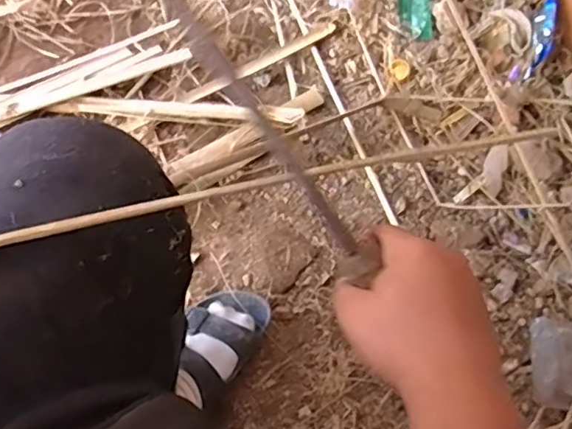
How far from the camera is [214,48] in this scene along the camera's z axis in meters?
1.04

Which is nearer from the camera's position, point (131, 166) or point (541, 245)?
point (131, 166)

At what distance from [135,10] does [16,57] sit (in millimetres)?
229

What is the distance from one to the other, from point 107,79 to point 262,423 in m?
0.59

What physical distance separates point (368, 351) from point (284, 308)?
49.8cm

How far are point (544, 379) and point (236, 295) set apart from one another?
0.43 metres

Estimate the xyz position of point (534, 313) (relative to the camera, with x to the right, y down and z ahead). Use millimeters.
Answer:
(360, 144, 811)

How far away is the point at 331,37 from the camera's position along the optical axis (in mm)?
1024

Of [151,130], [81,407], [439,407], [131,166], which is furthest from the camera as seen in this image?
[151,130]

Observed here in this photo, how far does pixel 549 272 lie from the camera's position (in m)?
0.84

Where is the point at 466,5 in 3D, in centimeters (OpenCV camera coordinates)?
(32.3, -37.4, 99.7)

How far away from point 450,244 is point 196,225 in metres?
0.39

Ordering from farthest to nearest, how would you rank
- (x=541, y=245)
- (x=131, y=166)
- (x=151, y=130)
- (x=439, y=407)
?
(x=151, y=130)
(x=541, y=245)
(x=131, y=166)
(x=439, y=407)

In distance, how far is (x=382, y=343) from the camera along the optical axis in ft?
1.04

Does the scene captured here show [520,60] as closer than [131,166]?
No

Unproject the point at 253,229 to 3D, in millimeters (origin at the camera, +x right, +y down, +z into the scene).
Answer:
(-48, 23, 865)

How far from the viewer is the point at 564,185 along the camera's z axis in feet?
2.92

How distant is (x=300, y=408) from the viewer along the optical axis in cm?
75.8

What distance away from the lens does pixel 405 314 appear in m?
0.31

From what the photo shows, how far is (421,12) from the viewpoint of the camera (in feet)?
3.29

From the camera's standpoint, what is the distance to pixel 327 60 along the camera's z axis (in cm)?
101.6

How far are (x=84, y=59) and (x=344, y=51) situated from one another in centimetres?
46.1

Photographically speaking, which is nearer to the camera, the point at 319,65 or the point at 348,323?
the point at 348,323
